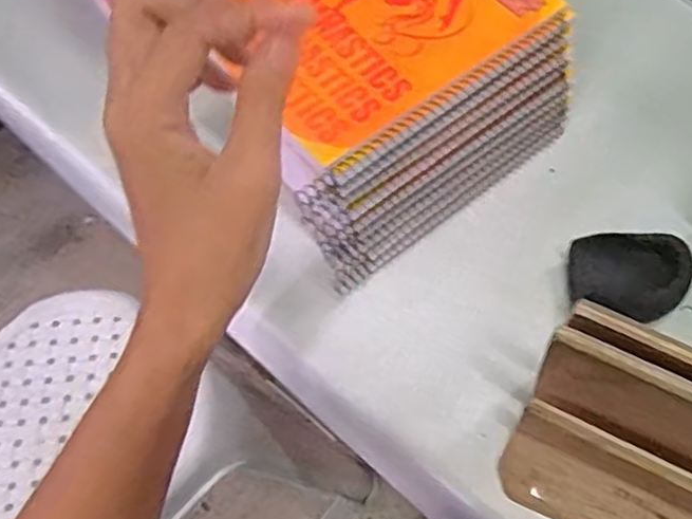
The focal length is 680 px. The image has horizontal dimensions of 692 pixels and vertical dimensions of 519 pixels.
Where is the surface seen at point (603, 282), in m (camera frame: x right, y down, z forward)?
(0.178, 0.015, 0.444)

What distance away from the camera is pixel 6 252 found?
1.507 metres

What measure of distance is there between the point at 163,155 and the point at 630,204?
0.341 metres

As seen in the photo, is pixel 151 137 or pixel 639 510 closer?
pixel 151 137

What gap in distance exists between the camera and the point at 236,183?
291 millimetres

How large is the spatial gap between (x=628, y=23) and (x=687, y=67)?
66mm

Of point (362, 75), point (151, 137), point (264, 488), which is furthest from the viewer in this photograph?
point (264, 488)

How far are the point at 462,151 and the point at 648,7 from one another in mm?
263

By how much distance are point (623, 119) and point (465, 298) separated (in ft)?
0.655

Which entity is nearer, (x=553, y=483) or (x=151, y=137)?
(x=151, y=137)

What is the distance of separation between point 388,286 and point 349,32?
0.166 metres

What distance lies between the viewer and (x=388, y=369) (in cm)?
46.1

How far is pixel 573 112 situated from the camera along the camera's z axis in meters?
0.524

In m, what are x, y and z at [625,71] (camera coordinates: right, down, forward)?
(0.232, -0.156, 0.541)

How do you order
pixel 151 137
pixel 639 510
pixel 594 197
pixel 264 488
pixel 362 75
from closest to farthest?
1. pixel 151 137
2. pixel 639 510
3. pixel 362 75
4. pixel 594 197
5. pixel 264 488

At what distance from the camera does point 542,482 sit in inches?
15.78

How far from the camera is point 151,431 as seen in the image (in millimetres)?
326

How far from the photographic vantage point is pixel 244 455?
76.9 centimetres

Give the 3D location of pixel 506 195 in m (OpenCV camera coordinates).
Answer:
(0.123, -0.049, 0.506)

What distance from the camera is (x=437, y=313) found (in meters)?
0.470

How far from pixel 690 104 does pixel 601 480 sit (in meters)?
0.317

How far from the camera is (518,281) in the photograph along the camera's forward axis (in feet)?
1.559
